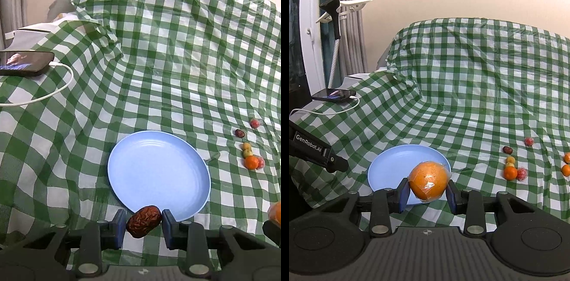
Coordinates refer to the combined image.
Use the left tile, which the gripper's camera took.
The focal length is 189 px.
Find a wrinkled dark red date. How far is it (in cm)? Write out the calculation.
Position in the image: (143, 221)
Opposite edges: (129, 233), (159, 209)
Apparent size = √((159 - 129)² + (233 - 209)²) = 38 px
True size ≈ 3.0 cm
Depth = focal length × true size / apparent size = 189 × 3.0 / 38 = 14.9 cm
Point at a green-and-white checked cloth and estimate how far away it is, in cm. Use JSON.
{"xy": [175, 75], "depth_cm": 57.2}
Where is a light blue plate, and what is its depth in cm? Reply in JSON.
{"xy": [158, 173], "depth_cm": 36.7}
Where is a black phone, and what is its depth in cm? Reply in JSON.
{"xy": [12, 63], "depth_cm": 22.3}
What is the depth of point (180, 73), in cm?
56.9
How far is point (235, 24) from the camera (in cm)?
46.2
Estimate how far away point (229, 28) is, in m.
0.47
